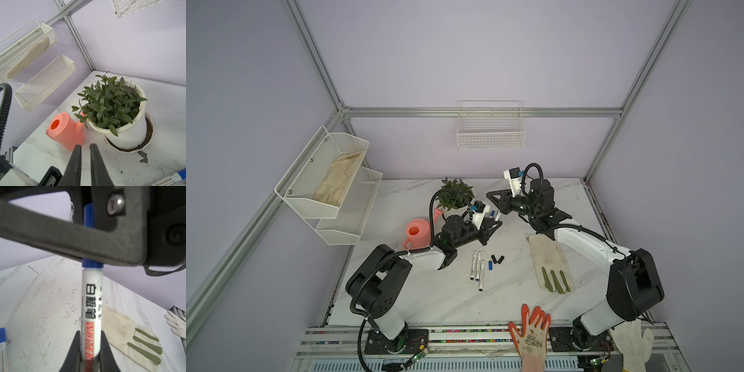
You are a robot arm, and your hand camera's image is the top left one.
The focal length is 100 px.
I need to point straight at the capped pen at (174, 178). How much left/right, how much up/down?
Answer: 0.200 m right; 0.180 m down
I'd like the distance from the camera to the capped pen at (174, 178).
Answer: 0.231 m
